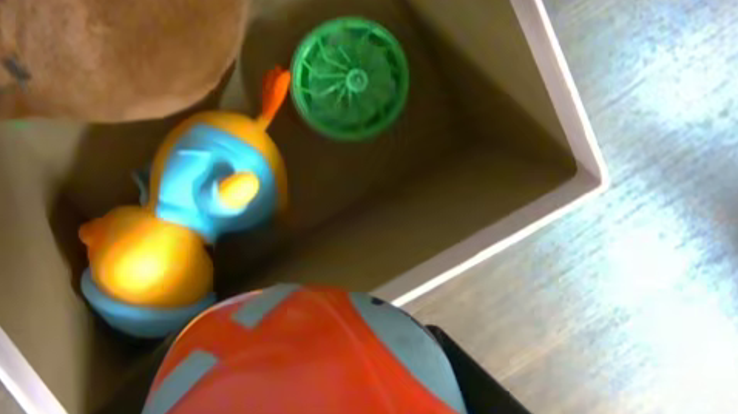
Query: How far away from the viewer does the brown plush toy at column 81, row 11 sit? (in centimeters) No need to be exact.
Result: 14cm.
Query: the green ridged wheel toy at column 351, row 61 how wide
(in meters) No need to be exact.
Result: 0.05m.
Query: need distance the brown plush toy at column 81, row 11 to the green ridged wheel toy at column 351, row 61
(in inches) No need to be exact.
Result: 4in.
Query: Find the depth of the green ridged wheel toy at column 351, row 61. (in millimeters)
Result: 210mm.
